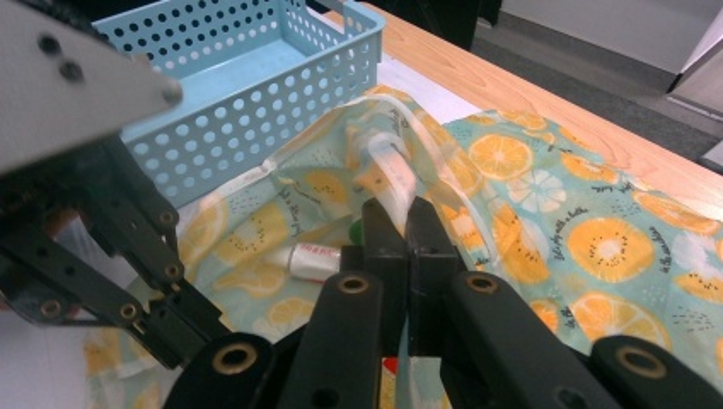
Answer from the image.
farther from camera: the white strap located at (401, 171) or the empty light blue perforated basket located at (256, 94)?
empty light blue perforated basket
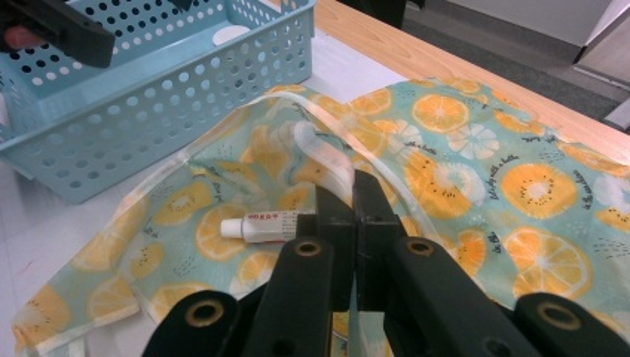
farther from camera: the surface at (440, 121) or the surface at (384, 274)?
surface at (440, 121)
